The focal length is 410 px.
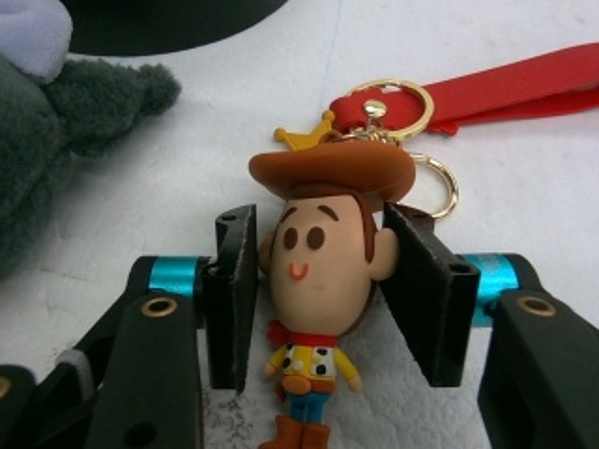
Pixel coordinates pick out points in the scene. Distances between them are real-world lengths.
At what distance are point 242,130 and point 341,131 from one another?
0.107ft

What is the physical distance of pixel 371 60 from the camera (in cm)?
15.6

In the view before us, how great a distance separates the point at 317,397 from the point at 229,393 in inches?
1.05

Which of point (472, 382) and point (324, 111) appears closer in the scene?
point (472, 382)

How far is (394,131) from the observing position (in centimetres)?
13.0

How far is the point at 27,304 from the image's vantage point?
0.102m

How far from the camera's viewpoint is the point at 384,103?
0.137m

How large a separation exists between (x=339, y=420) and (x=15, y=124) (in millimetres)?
96

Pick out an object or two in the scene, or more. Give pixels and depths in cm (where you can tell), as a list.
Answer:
- red strap [528,83]: 13.9 cm
- gold rings [392,113]

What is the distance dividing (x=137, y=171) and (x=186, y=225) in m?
0.026

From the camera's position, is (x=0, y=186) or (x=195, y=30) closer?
(x=0, y=186)

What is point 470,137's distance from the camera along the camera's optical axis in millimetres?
140

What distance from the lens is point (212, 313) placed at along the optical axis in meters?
0.069

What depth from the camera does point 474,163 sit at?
0.135 m

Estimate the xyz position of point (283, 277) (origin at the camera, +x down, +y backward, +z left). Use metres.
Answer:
(0.011, -0.082, 0.003)

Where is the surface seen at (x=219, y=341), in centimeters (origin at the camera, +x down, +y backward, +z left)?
(2.0, -7.0, 1.4)

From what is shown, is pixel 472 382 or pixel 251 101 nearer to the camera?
pixel 472 382

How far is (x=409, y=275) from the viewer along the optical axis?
0.081 m
